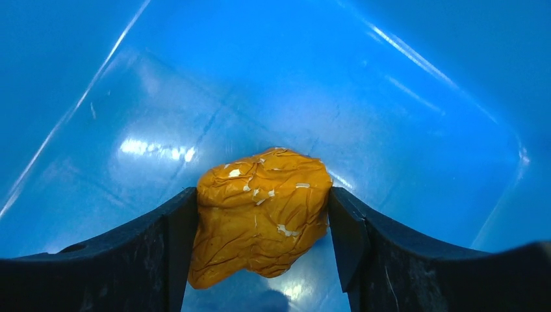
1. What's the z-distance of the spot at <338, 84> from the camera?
It's about 16 cm away.
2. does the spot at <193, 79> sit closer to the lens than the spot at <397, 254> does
No
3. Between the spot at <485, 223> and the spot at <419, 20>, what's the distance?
The distance is about 13 cm.
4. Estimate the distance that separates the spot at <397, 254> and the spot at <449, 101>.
Estimated: 14 cm.
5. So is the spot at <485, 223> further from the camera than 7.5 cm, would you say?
Yes
